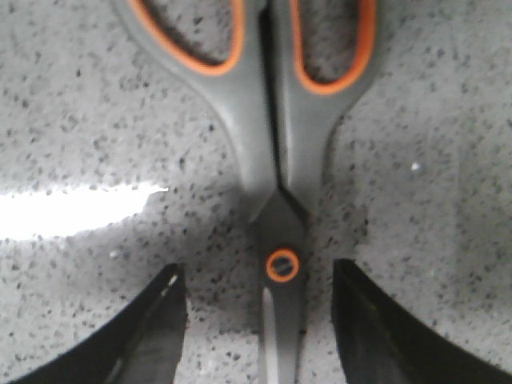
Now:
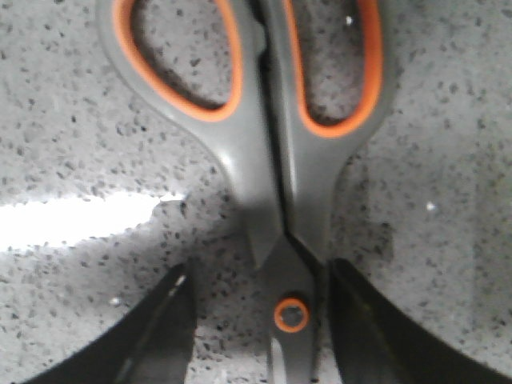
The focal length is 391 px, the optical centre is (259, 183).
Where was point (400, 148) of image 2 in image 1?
[388, 111]
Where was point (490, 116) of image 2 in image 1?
[473, 80]
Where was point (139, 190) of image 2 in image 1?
[141, 144]
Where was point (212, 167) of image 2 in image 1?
[211, 125]
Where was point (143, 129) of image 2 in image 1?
[145, 85]
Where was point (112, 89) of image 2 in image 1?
[117, 44]
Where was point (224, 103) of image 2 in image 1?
[224, 60]
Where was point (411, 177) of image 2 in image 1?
[399, 137]
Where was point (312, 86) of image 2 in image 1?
[308, 47]
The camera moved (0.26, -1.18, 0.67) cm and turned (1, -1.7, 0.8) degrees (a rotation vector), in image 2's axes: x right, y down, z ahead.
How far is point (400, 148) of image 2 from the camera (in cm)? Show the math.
Same point in image 1: (388, 111)
Lens distortion: small
Without the rotation = (388, 111) rotated by (-1, 1.7, -0.8) degrees = (400, 115)
Parallax in y = 115 - 148 = -33 px
Pixels from centre = 115 - 183 = -68 px
Depth = (focal length × move down - pixels from centre × move ahead) / parallax = (391 × (-1.18) - (-68) × 0.67) / (-33) = (-461.38 - (-45.56)) / (-33) = -415.82 / (-33) = 12.6 cm
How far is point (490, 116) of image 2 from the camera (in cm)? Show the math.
Same point in image 1: (473, 80)
Lens distortion: small
Without the rotation = (473, 80) rotated by (-1, 1.7, -0.8) degrees = (486, 83)
Parallax in y = 83 - 116 = -33 px
Pixels from centre = 83 - 183 = -100 px
Depth = (focal length × move down - pixels from centre × move ahead) / parallax = (391 × (-1.18) - (-100) × 0.67) / (-33) = (-461.38 - (-67)) / (-33) = -394.38 / (-33) = 12.0 cm
